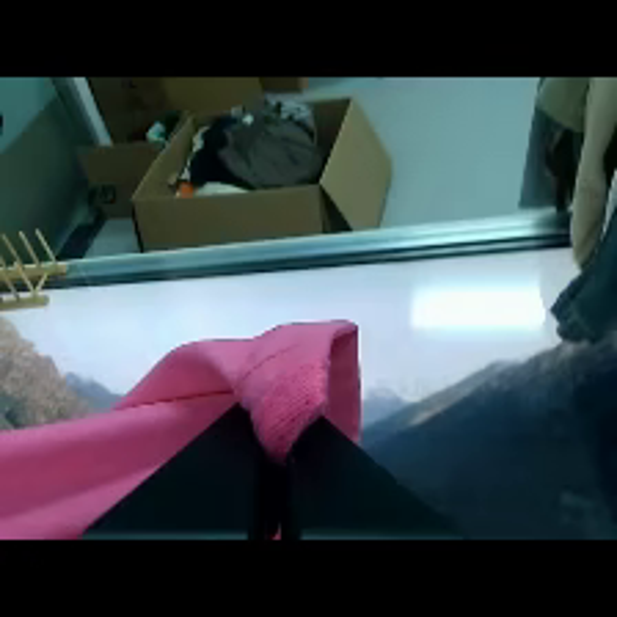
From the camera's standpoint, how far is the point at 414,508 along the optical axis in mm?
153
